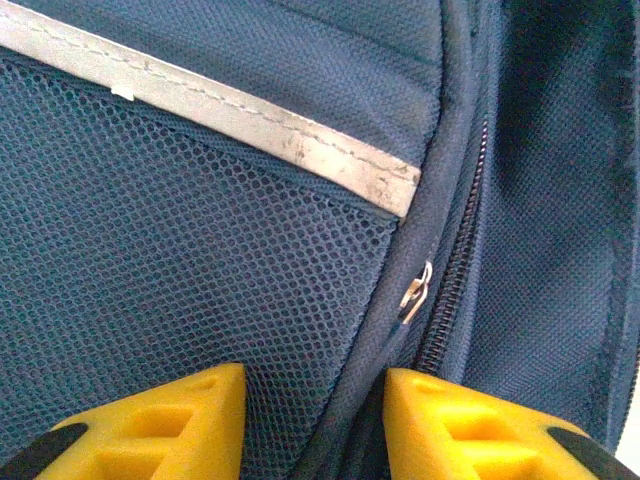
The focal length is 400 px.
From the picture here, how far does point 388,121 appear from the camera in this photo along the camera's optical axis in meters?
0.081

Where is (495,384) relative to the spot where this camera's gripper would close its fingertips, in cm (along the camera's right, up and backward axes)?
(4.9, -0.5, -1.4)

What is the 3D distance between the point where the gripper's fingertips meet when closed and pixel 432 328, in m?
0.031

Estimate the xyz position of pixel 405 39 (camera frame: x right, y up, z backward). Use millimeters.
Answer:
(19, 42, -81)

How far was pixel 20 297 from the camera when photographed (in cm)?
9.9

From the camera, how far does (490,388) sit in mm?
108

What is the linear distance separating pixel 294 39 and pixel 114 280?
0.231 ft

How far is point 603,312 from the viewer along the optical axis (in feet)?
0.312

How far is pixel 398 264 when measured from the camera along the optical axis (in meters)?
0.083

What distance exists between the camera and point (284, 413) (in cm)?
9.0

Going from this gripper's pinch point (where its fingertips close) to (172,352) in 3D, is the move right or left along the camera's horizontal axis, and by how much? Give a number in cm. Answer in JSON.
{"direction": "left", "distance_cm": 3.5}

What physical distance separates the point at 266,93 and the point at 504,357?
3.59 inches

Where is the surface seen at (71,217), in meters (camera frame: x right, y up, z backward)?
(-0.060, 0.006, -0.097)

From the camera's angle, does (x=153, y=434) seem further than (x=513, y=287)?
No

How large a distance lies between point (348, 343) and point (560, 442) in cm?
4.1

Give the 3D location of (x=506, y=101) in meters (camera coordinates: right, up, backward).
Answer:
(0.051, 0.037, -0.103)

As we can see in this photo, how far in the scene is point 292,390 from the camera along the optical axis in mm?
88

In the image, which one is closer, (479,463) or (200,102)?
(479,463)

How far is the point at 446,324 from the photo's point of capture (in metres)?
0.095

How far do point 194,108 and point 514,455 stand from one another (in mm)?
89

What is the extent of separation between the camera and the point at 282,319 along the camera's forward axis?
8.7 cm

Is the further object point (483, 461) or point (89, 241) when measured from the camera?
point (89, 241)

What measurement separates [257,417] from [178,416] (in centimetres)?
2.5

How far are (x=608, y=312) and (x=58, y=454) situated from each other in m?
0.116
